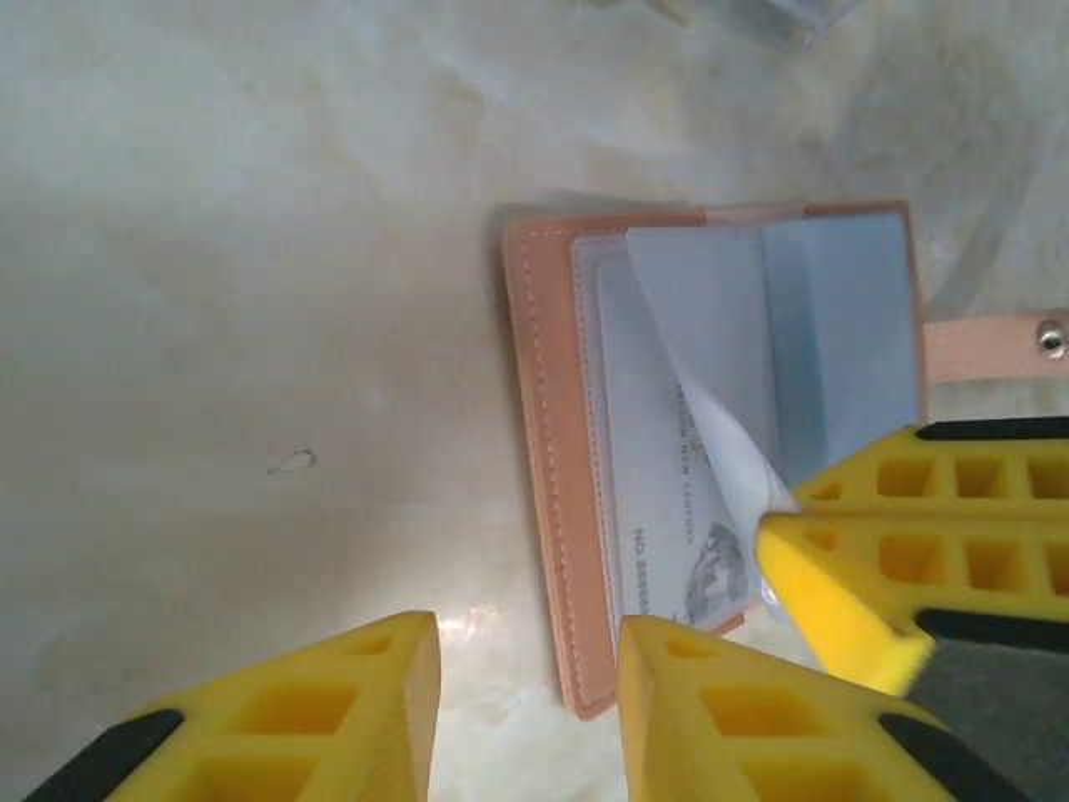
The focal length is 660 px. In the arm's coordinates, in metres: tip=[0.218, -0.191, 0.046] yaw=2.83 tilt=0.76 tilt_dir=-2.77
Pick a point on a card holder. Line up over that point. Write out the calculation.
Card holder: pixel (538, 502)
Going straight down, the gripper lands at: (418, 590)
Offset right in the picture: about 0.027 m
Offset up in the picture: about 0.015 m
Picture right, in the arm's axes = (cos(yaw), sin(yaw)) = (cos(2.83), sin(2.83)) = (-0.952, 0.307)
Picture up, in the arm's axes = (-sin(yaw), cos(yaw)) = (-0.307, -0.952)
Move = offset right * picture right + offset up * picture up = 0.027 * (-0.952, 0.307) + 0.015 * (-0.307, -0.952) = (-0.030, -0.006) m
New position = tip + move = (0.218, -0.191) + (-0.030, -0.006) = (0.188, -0.197) m
Length of the move = sqrt((-0.030)^2 + (-0.006)^2) = 0.031 m
Lined up before the move (within 0.02 m)? 0.031 >= 0.02, so no
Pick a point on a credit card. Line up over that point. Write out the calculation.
Credit card: pixel (648, 477)
Going straight down, the gripper lands at: (418, 590)
Offset right in the picture: about 0.055 m
Offset up in the picture: about 0.019 m
Picture right, in the arm's axes = (cos(yaw), sin(yaw)) = (cos(2.83), sin(2.83)) = (-0.952, 0.307)
Picture up, in the arm's axes = (-sin(yaw), cos(yaw)) = (-0.307, -0.952)
Move = offset right * picture right + offset up * picture up = 0.055 * (-0.952, 0.307) + 0.019 * (-0.307, -0.952) = (-0.058, -0.001) m
New position = tip + move = (0.218, -0.191) + (-0.058, -0.001) = (0.160, -0.192) m
Length of the move = sqrt((-0.058)^2 + (-0.001)^2) = 0.058 m
Lined up before the move (within 0.02 m)? 0.058 >= 0.02, so no
